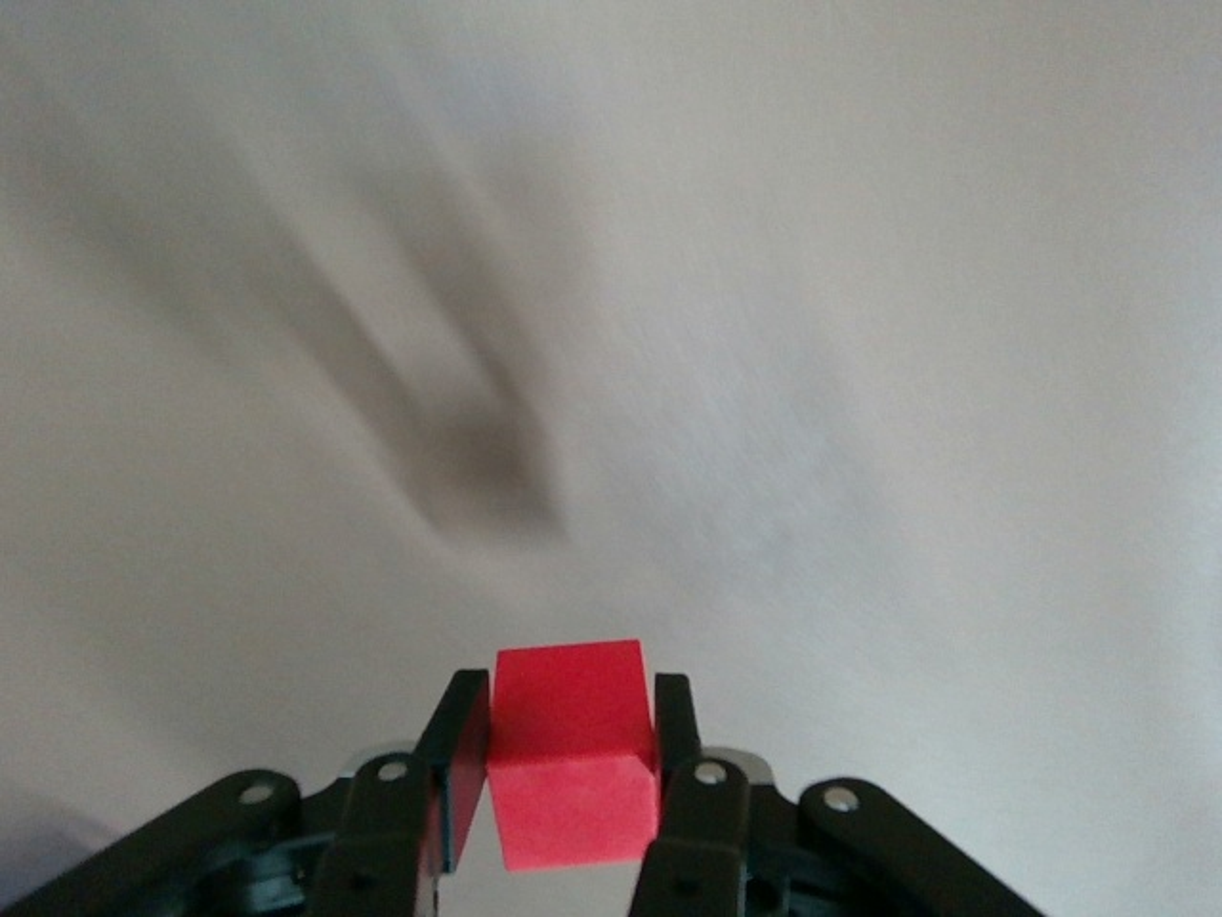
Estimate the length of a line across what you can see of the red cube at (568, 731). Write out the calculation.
Actual size ≈ 4.6 cm
Edges: (562, 647), (580, 864)
Size in the image = √((580 − 562)² + (864 − 647)²) = 218 px
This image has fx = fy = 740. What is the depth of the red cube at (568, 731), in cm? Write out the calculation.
Depth = focal length × actual size ÷ size in the image = 740 × 4.6 ÷ 218 = 15.6 cm
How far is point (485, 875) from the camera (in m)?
0.311
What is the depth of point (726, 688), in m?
0.272
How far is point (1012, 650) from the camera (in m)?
0.276
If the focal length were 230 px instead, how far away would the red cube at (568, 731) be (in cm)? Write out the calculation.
Depth = focal length × actual size ÷ size in the image = 230 × 4.6 ÷ 218 = 4.9 cm
